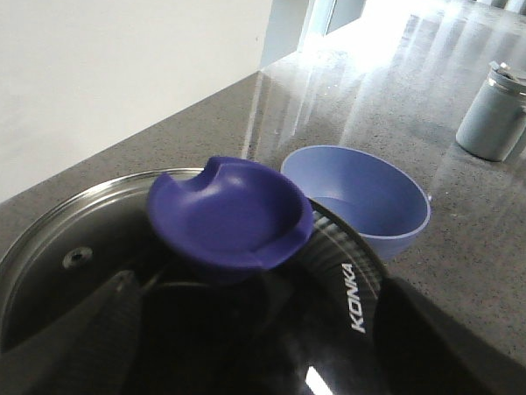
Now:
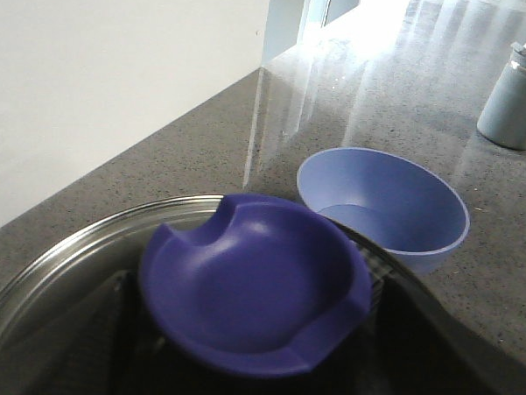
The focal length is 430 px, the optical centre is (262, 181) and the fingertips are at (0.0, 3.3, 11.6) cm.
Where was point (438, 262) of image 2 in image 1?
[399, 248]
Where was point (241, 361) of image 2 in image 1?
[215, 257]
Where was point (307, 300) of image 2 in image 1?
[268, 231]
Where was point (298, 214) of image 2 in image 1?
[266, 173]
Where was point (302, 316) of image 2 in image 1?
[262, 239]
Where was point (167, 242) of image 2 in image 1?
[167, 184]
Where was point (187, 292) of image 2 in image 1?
[180, 219]
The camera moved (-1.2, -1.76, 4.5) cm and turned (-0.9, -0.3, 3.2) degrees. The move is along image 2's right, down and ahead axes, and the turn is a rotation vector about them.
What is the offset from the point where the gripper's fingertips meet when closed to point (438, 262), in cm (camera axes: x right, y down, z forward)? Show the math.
Same point in image 1: (399, 248)
Lens distortion: small
With the camera's turn undone = (399, 248) rotated by (0.9, 0.3, -3.2) degrees = (405, 233)
Shift in x = 405 - 438 = -33 px
Pixels from centre = 405 - 262 = 143 px
Depth = (focal length * move right - pixels from centre * move ahead) / shift = (430 * (-1.2) - 143 * 4.5) / (-33) = (-516 - 643.5) / (-33) = -1159.5 / (-33) = 35.1 cm
Right of the camera: about 14.3 cm
Down from the camera: about 6.5 cm
From the fingertips = (right, down, depth) - fingertips = (14.3, 6.5, 35.1) - (0.0, 3.3, 11.6) = (14.3, 3.2, 23.5) cm
Between the fingers? no
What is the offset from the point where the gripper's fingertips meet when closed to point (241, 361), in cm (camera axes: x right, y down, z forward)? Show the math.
Same point in image 1: (215, 257)
Lens distortion: small
With the camera's turn undone = (215, 257) rotated by (0.9, 0.3, -3.2) degrees = (222, 252)
Shift in y = 252 - 361 = -109 px
Pixels from centre = 252 - 181 = 71 px
Depth = (focal length * move down - pixels from centre * move ahead) / shift = (430 * (-1.76) - 71 * 4.5) / (-109) = (-756.8 - 319.5) / (-109) = -1076.3 / (-109) = 9.9 cm
Right of the camera = (x - centre x) * depth / focal length = (241 - 262) * 9.9 / 430 = -0.5 cm
Down from the camera = (y - centre y) * depth / focal length = (361 - 181) * 9.9 / 430 = 4.1 cm
From the fingertips = (right, down, depth) - fingertips = (-0.5, 4.1, 9.9) - (0.0, 3.3, 11.6) = (-0.5, 0.8, -1.7) cm
Between the fingers? yes
